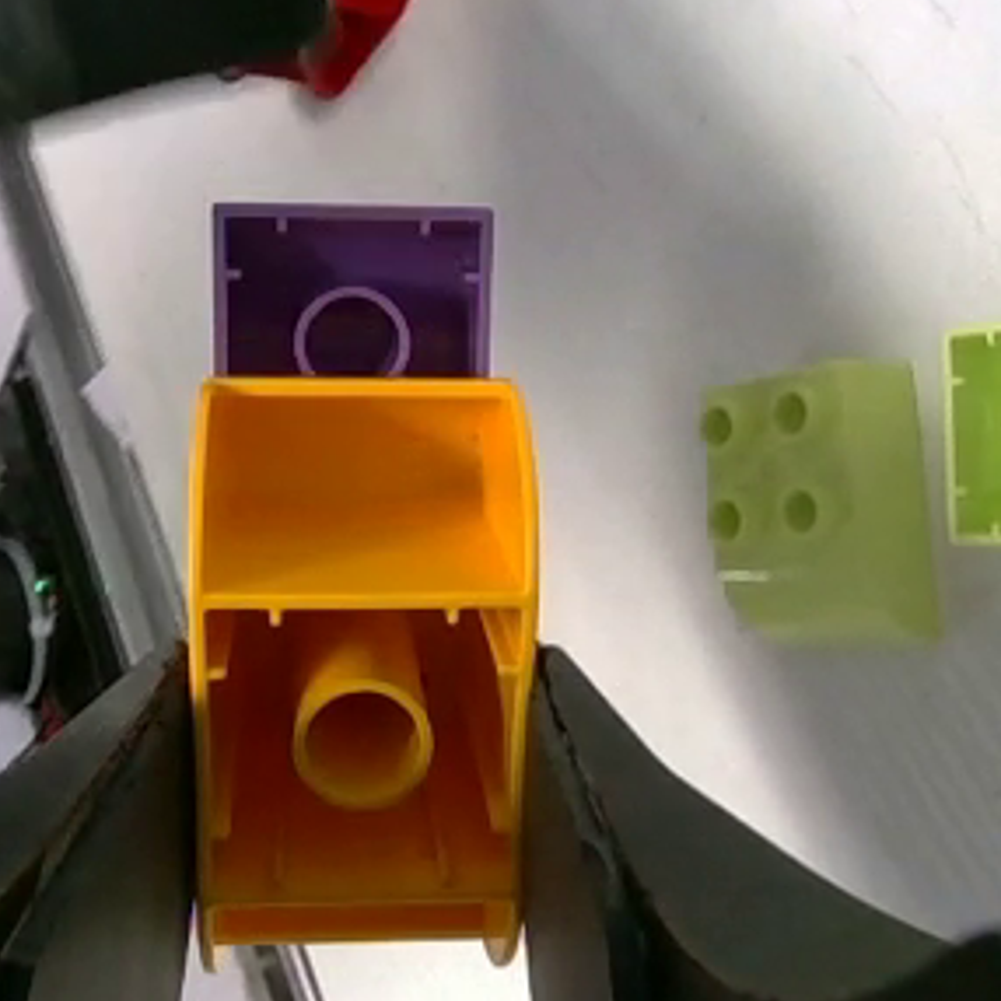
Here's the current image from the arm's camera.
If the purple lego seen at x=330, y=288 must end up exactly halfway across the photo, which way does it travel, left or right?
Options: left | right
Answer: right
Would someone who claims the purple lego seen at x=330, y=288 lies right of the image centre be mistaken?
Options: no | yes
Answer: yes
